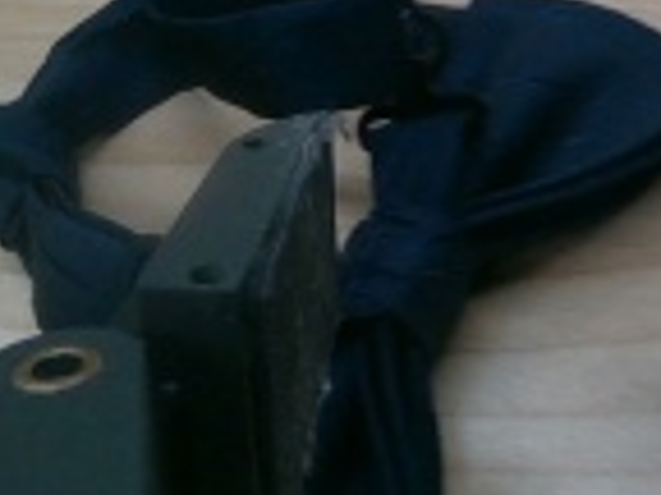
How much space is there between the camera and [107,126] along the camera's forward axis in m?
0.178

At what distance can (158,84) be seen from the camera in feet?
0.575

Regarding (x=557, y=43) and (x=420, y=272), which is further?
(x=557, y=43)

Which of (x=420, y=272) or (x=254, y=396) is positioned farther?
(x=420, y=272)

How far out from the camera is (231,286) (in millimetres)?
74

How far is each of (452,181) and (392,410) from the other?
0.033 meters

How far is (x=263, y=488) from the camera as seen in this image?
8.0 cm

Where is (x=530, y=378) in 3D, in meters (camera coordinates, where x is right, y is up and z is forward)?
(0.027, -0.017, 0.132)

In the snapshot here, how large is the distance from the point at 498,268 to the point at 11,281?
0.081 m

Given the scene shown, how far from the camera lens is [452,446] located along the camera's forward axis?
0.123 metres

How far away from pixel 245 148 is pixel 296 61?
0.054 m

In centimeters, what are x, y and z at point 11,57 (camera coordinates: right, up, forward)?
(-6.1, 3.7, 20.1)

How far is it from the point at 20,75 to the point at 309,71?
7.3 centimetres

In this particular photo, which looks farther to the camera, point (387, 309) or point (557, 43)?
point (557, 43)

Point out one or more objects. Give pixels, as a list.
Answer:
- bow tie (429,130)

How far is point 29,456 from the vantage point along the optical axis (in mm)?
66

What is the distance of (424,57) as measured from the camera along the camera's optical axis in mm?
145

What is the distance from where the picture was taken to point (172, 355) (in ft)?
0.250
